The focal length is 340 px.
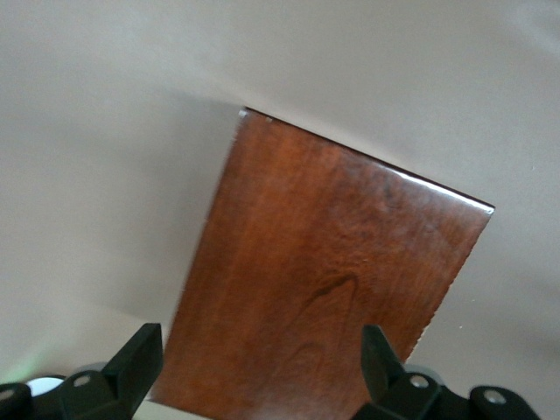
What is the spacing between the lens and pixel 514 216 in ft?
1.795

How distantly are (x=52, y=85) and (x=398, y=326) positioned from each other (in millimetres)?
571

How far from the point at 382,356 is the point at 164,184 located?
1.564 ft

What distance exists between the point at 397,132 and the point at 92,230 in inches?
20.11

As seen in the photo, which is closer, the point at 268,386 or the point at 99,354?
the point at 268,386

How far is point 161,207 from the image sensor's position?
21.39 inches

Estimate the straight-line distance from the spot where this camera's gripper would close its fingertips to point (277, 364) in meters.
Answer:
0.234

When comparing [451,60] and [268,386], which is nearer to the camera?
[268,386]

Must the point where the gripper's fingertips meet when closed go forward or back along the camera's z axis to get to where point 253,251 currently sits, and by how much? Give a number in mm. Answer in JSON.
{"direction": "forward", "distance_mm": 173}

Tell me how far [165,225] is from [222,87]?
235 millimetres

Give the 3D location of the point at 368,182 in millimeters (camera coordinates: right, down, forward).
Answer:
(81, -29, 318)

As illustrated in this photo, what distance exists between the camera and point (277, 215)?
0.327 m

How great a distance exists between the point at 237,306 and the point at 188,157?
26.7 centimetres

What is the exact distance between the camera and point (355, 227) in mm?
330

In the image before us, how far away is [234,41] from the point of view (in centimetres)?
47.7

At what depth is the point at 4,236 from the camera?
557 millimetres

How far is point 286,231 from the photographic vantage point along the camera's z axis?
33.1cm

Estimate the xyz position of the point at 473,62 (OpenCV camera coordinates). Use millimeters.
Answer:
(275, -218, 484)

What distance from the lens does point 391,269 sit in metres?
0.342

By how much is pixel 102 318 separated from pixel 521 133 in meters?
0.755

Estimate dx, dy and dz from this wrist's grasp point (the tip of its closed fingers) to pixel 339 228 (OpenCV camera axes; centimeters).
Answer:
(6.5, -4.8, 16.6)

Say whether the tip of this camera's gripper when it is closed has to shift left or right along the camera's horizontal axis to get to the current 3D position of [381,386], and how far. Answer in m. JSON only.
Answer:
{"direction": "right", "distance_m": 0.046}

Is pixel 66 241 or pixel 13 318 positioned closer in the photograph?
pixel 66 241

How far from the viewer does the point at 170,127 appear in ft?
1.671

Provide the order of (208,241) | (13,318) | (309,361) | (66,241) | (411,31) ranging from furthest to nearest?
(13,318)
(66,241)
(411,31)
(309,361)
(208,241)

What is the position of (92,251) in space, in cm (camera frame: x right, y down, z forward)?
(-31.9, 6.3, 56.4)

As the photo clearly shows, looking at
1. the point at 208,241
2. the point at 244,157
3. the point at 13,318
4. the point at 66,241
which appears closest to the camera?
the point at 244,157
